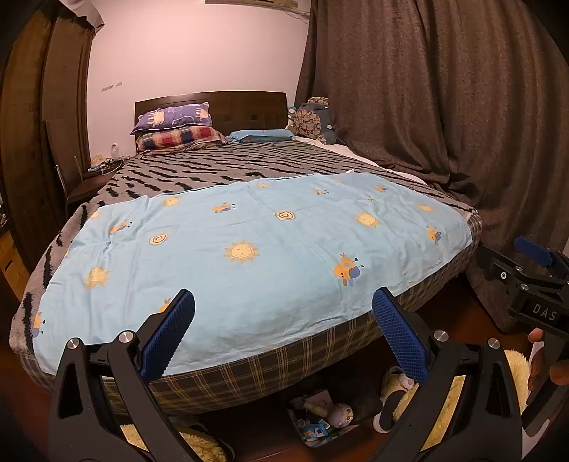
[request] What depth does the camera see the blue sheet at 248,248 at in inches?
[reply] 15.5
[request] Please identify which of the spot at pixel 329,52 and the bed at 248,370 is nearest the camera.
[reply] bed at 248,370
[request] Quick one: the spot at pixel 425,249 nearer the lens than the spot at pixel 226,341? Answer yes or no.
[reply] No.
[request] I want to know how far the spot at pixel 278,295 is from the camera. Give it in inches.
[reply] 11.8
